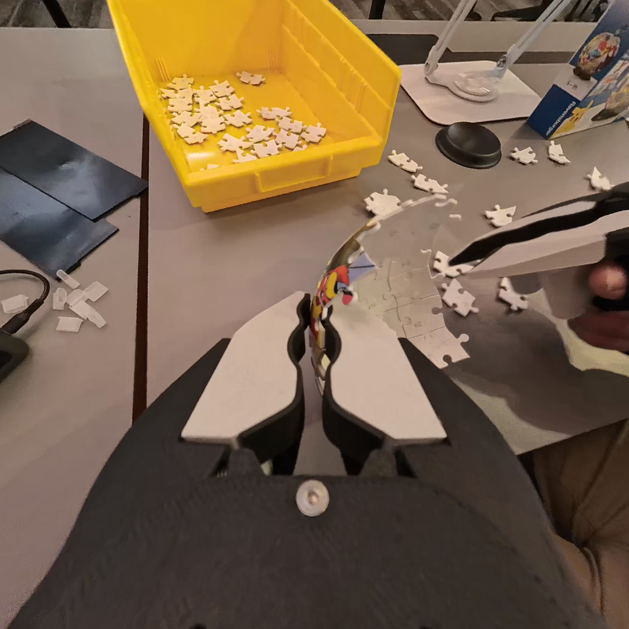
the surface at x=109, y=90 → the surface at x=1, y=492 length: 48 cm
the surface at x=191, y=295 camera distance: 24 cm
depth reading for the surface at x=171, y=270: 25 cm
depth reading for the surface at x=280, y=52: 39 cm
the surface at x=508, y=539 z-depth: 5 cm
